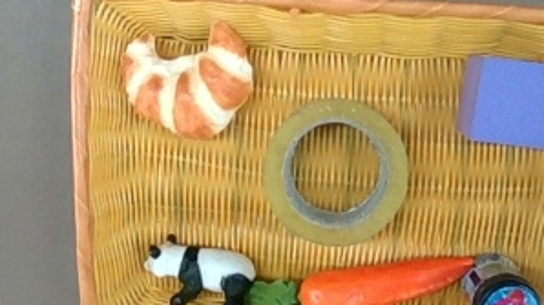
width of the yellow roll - 11.0cm
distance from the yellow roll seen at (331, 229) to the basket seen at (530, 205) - 16.8cm
